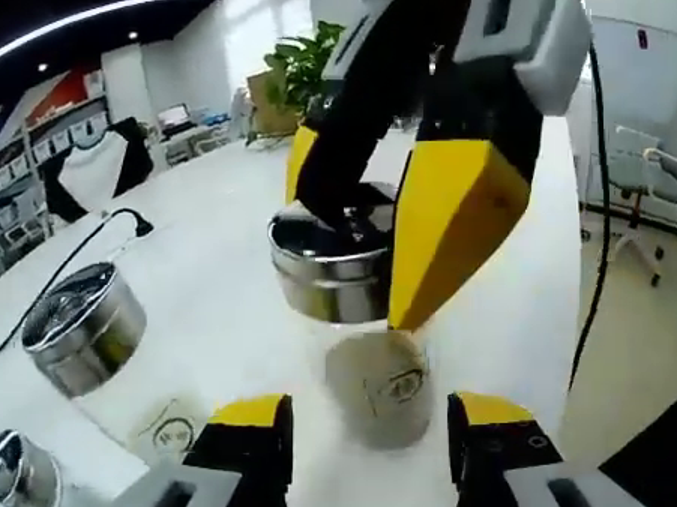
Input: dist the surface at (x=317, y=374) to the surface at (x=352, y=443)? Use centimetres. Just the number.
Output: 5.6
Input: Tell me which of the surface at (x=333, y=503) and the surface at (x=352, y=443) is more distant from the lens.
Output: surface at (x=352, y=443)
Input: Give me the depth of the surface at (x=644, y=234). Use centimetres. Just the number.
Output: 131.4
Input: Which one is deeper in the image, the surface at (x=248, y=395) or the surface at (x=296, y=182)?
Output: surface at (x=248, y=395)
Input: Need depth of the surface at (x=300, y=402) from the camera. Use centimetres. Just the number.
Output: 17.8
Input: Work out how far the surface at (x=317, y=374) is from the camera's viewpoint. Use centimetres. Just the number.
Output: 19.5
